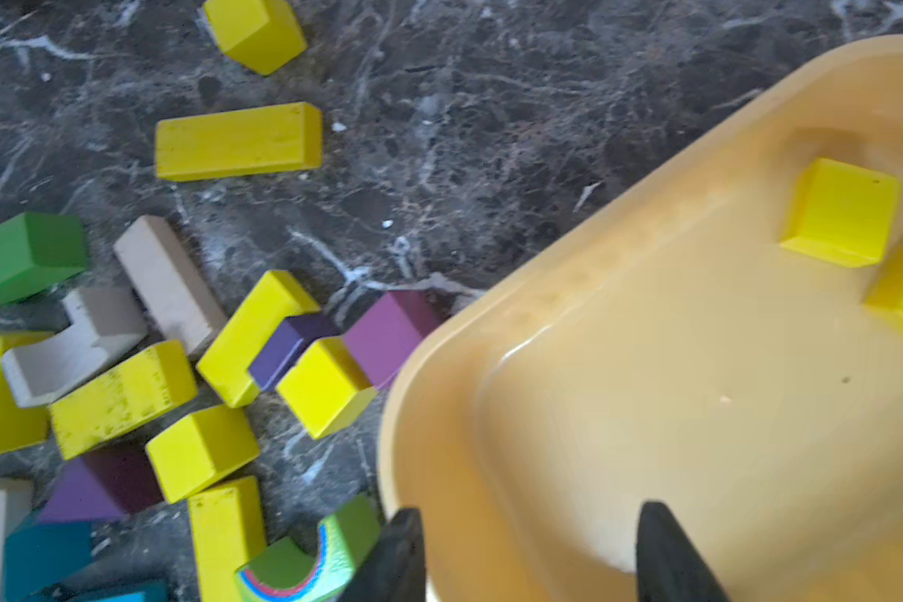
Operator: Is the orange-yellow bowl located at x=592, y=230 leftward or rightward of the gripper?
Robot: Right.
Operator: camera to the orange-yellow bowl located at x=592, y=230 distance pls
Report lengths in millimetres.
Robot: Around 180 mm.
